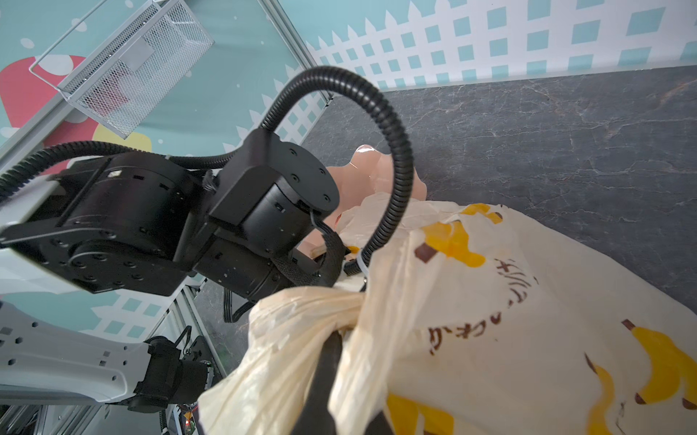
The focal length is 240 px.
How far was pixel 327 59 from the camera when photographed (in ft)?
2.43

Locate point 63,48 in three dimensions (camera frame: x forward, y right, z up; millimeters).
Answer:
(449, -518, 277)

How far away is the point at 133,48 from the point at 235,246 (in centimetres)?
48.9

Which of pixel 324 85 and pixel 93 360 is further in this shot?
pixel 93 360

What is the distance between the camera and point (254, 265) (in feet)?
0.61

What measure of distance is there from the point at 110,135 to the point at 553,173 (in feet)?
2.70

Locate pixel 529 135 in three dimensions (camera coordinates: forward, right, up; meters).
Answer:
(0.381, 0.292, 0.108)

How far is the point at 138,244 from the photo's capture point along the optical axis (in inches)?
5.57

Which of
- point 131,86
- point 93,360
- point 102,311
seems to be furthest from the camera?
point 102,311

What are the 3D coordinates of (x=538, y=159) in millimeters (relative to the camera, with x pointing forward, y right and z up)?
(355, 286, 67)

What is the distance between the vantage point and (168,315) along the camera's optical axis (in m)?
0.67

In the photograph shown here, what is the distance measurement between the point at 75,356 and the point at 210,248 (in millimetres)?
293

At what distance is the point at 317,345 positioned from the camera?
0.281 ft

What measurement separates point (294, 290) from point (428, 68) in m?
0.63

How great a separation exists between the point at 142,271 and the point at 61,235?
4.1 centimetres

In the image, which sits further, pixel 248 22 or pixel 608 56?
pixel 248 22

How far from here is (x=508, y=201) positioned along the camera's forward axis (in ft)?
1.14

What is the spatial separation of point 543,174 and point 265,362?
412 mm

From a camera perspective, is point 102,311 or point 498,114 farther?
point 102,311

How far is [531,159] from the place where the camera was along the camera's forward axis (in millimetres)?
361

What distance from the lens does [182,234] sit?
0.16 metres

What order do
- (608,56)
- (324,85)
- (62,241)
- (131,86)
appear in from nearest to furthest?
(324,85) < (62,241) < (608,56) < (131,86)

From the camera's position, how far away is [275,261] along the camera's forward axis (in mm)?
183
